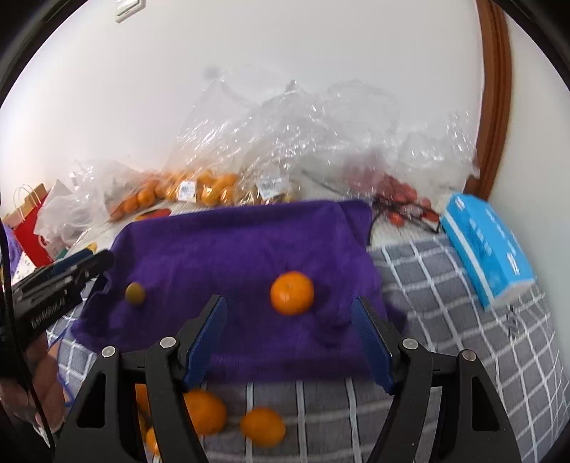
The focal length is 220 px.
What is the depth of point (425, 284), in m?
0.215
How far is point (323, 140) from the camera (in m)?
0.265
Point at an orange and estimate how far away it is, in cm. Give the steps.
Location: (291, 293)
Endpoints: (270, 293), (314, 293)
Size in the image = 314 − 270 = 44 px
Physical size ≈ 4.0 cm
Depth = focal length × physical size / size in the image = 220 × 4.0 / 44 = 20.0 cm
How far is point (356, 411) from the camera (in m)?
0.131
